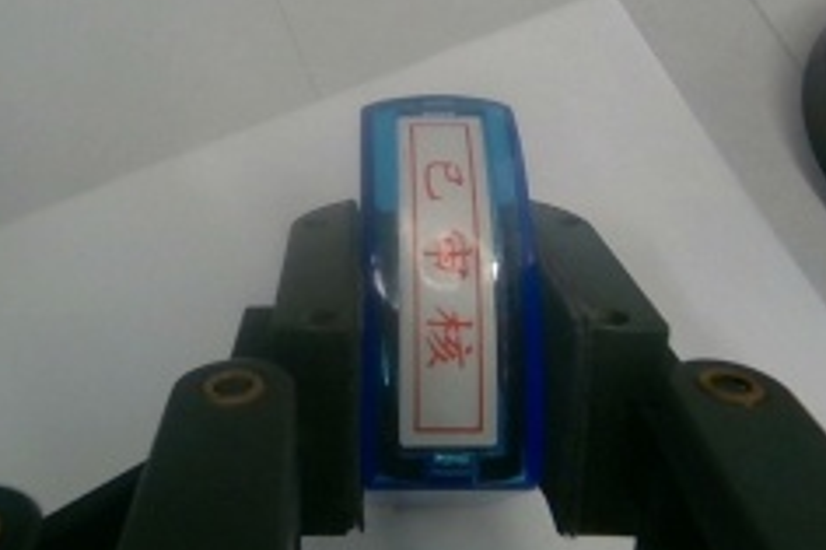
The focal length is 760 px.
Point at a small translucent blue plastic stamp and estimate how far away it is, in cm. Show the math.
Location: (453, 327)
Opposite edges: (369, 292), (537, 292)
Apparent size = 537 - 369 = 168 px
Physical size ≈ 1.8 cm
Depth = focal length · physical size / apparent size = 760 · 1.8 / 168 = 8.1 cm
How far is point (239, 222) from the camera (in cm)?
14.7
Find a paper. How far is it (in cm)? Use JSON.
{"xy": [96, 296], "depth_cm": 14.3}
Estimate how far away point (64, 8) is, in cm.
16.8
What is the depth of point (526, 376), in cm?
7.9
